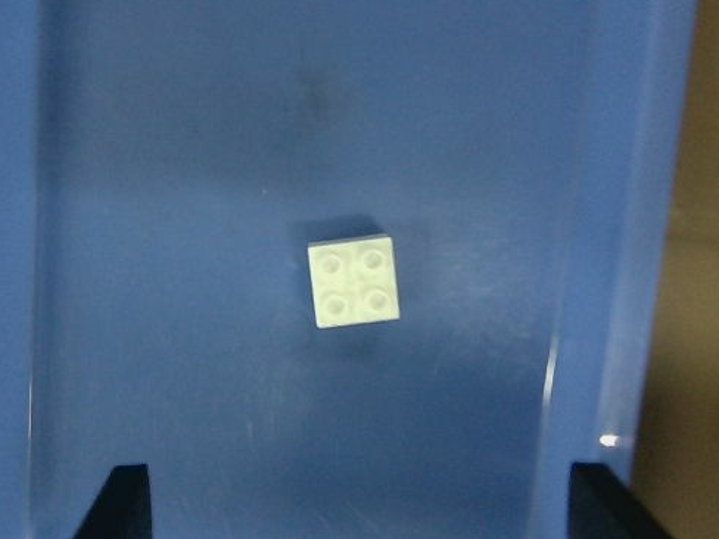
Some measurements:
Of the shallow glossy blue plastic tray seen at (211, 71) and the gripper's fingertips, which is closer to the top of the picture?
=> The shallow glossy blue plastic tray seen at (211, 71).
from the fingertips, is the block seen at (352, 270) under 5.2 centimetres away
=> No.
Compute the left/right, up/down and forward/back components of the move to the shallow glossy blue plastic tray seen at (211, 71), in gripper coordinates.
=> 5.2 centimetres left, 10.6 centimetres up, 12.3 centimetres forward.
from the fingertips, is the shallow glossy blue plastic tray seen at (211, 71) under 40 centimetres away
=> Yes.
